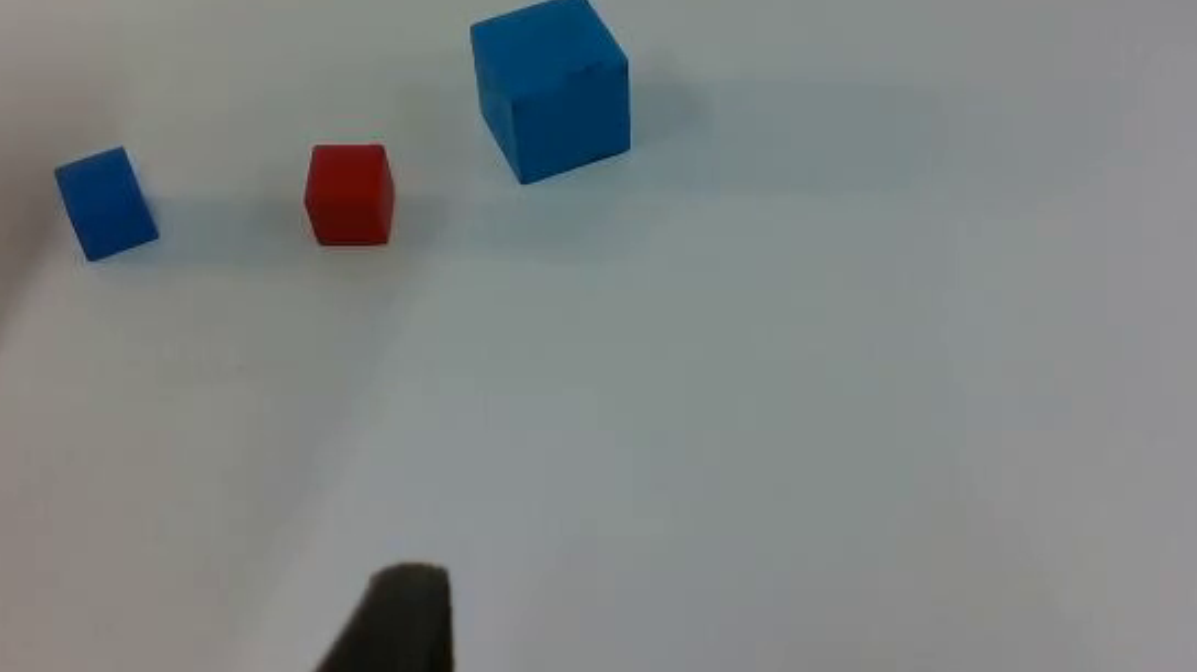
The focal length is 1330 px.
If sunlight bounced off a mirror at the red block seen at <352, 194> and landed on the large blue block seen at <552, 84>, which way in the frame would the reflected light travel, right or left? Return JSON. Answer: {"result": "right"}
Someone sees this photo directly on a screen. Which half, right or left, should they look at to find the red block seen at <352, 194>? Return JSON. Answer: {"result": "left"}
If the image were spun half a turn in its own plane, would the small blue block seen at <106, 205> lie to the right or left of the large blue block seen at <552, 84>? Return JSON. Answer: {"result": "right"}
